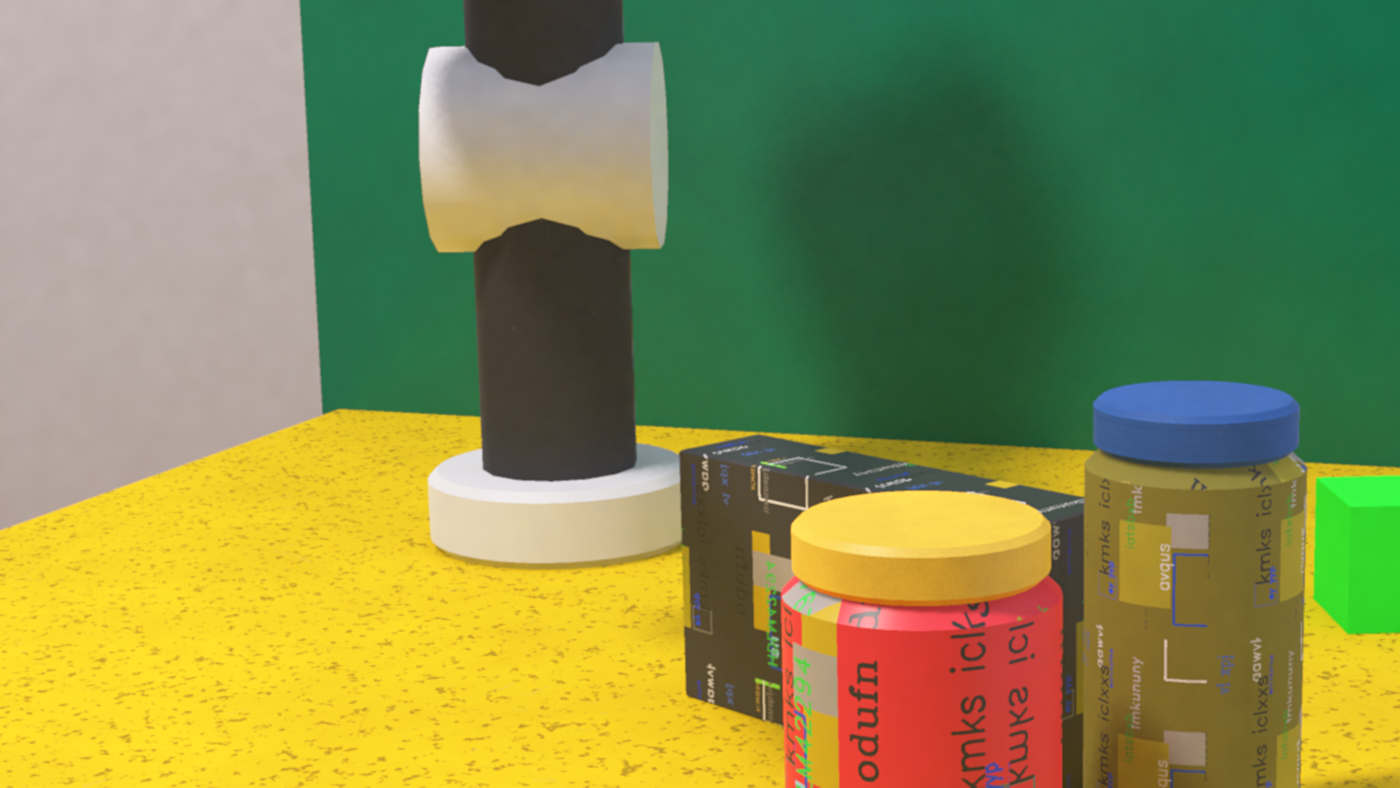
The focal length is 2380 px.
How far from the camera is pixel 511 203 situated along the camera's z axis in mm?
1040

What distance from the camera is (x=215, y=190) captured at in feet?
9.77

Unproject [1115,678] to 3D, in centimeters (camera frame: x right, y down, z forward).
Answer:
(11.9, 8.1, 68.0)

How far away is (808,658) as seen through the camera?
0.61 m

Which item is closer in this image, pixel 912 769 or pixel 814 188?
pixel 912 769

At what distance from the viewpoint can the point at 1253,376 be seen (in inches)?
48.41

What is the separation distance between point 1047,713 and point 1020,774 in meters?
0.02

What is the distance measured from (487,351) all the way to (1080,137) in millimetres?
359

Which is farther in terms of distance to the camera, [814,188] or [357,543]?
[814,188]

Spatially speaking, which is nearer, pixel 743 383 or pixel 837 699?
pixel 837 699

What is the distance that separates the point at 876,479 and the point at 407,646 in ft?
0.78

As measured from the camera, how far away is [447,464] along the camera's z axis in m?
1.11

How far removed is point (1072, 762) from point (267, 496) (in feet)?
1.88

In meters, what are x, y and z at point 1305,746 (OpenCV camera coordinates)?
(0.203, 0.118, 0.797)

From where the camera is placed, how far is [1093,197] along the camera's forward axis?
1245mm

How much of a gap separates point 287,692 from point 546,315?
0.784 feet

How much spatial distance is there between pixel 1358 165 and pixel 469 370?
0.52m

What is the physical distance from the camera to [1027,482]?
119.9cm

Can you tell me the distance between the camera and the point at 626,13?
132.6cm

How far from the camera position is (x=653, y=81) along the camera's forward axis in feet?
3.43

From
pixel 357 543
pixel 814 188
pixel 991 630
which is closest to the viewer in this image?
pixel 991 630

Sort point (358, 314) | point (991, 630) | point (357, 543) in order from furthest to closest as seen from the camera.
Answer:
point (358, 314) > point (357, 543) > point (991, 630)

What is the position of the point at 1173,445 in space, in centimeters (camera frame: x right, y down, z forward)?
(13.1, 1.4, 65.9)
